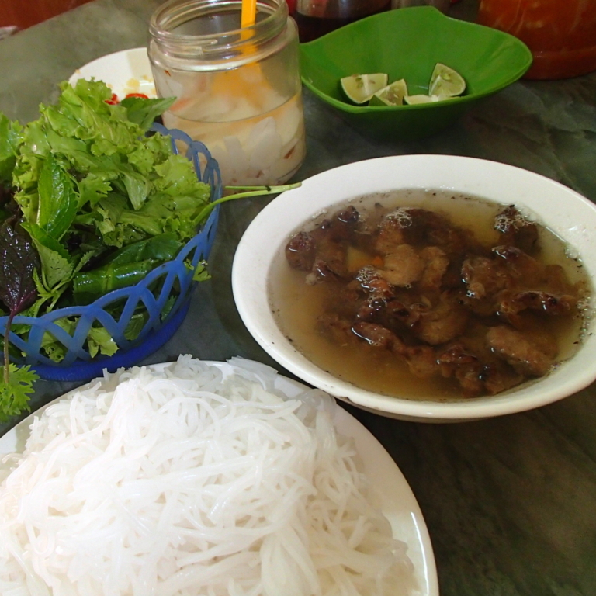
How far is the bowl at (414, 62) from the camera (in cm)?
50.7
